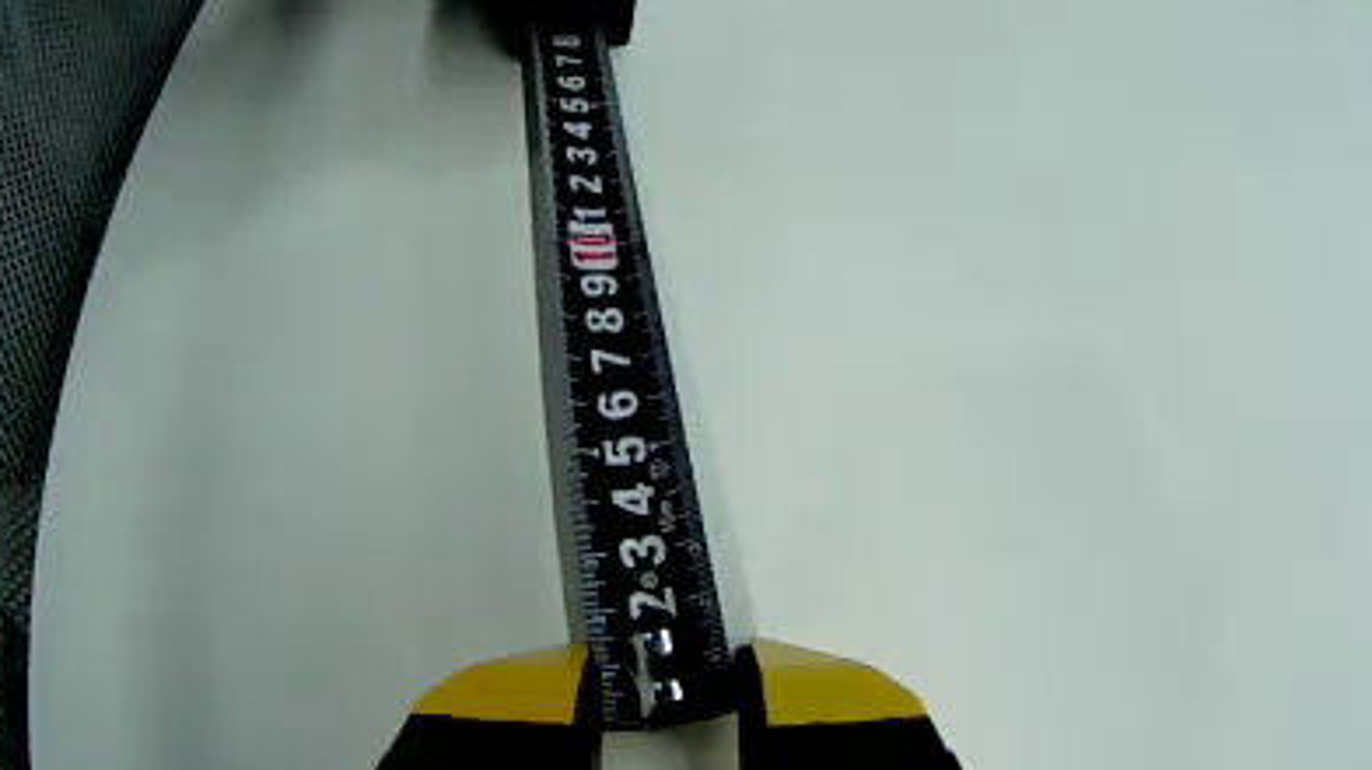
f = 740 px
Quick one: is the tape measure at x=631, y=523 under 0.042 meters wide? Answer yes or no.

yes

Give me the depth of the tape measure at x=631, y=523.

0.126 meters

